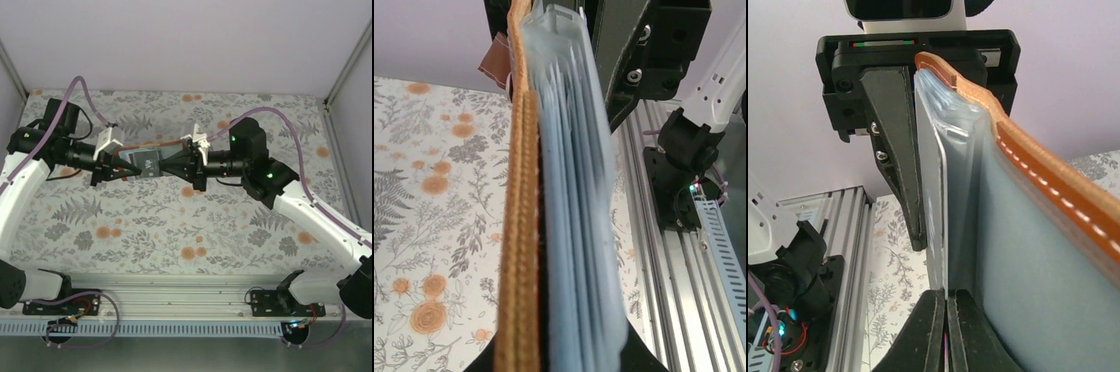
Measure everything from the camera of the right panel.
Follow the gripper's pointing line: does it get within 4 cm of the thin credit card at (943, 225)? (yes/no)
yes

